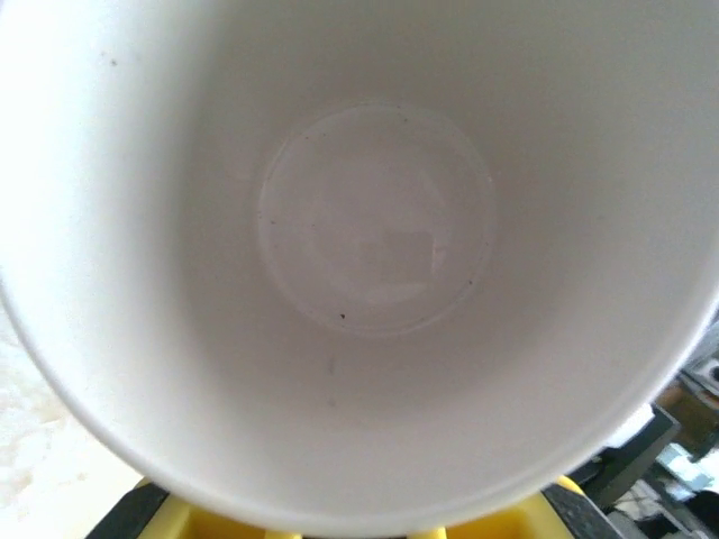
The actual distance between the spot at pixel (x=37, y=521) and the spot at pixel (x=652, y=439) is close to 55.3 cm.
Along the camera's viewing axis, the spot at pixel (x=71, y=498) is 41.5 cm out.
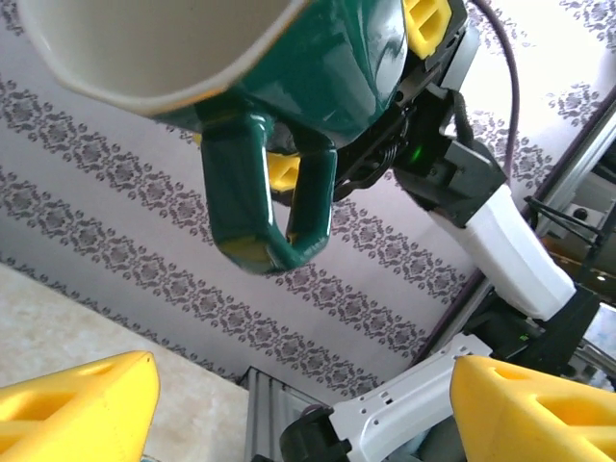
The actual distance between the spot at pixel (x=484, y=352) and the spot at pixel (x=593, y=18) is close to 63.5 cm.
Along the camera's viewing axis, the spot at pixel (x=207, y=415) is 54.6 cm out.
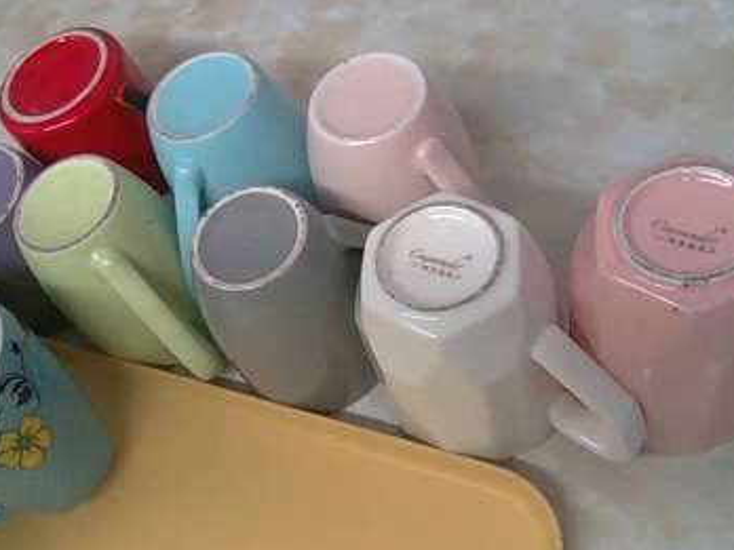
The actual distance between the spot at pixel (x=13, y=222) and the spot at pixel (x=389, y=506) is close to 23.6 cm.
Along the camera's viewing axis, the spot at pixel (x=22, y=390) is 32.8 cm out.
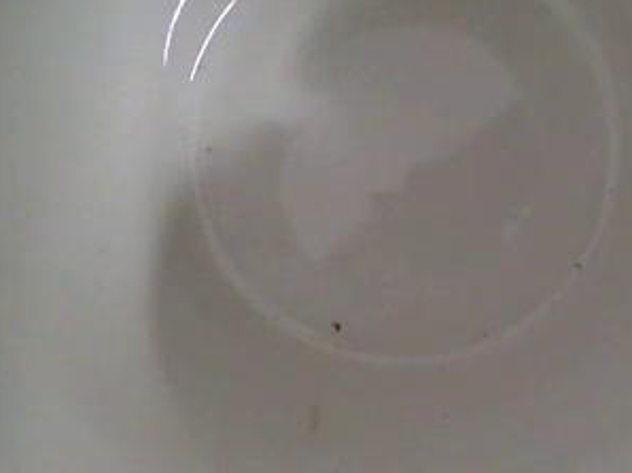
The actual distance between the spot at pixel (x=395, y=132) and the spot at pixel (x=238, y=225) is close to 2.8 cm.
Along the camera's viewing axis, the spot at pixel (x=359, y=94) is 13.1 cm out.
